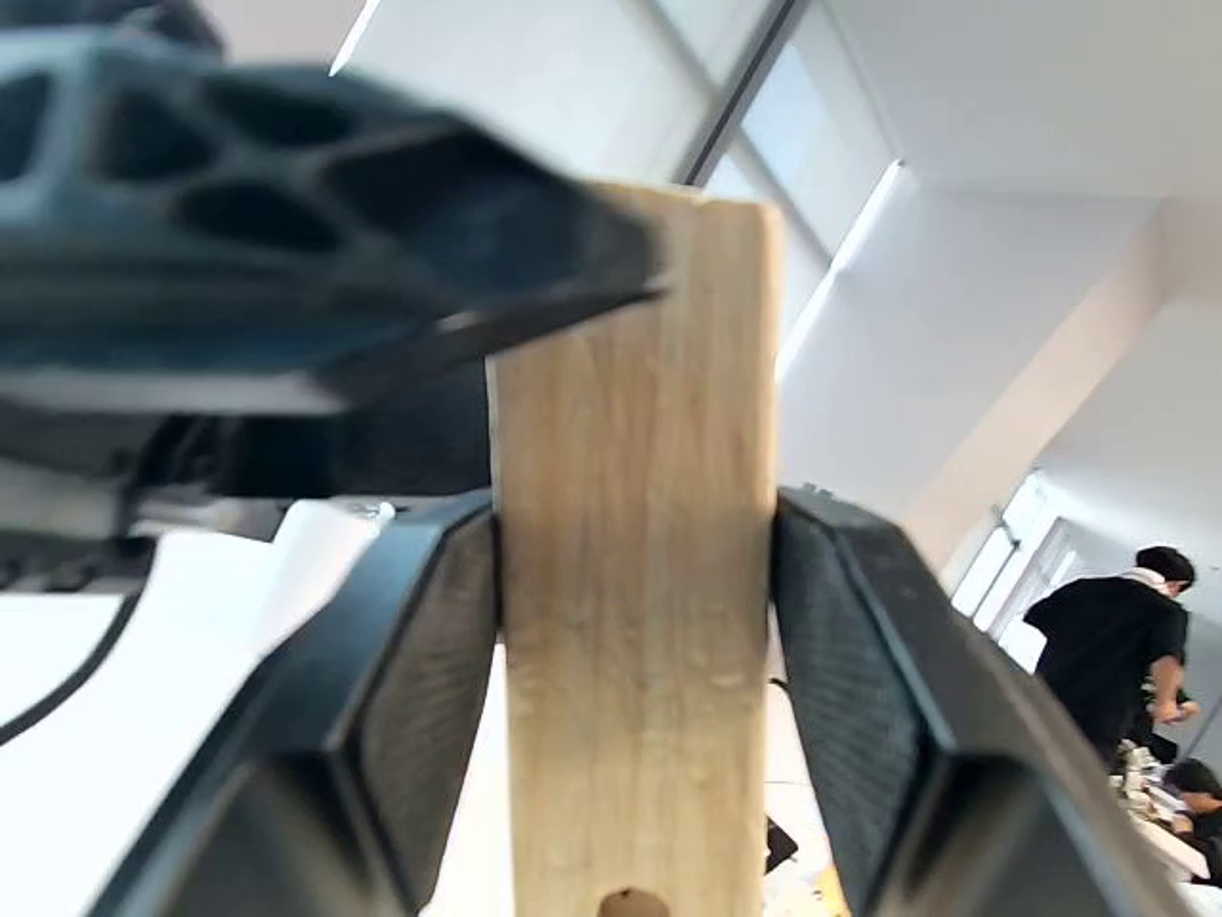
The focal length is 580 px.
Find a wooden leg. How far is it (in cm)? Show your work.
Pixel: (634, 421)
Endpoints: (503, 550), (767, 557)
Span in the image = sqrt((767 - 503)^2 + (557 - 550)^2) = 264 px
Actual span: about 4.0 cm
Depth = focal length * actual span / span in the image = 580 * 4.0 / 264 = 8.8 cm
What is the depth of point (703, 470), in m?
0.085
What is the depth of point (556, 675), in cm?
8.9
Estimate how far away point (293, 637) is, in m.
0.061
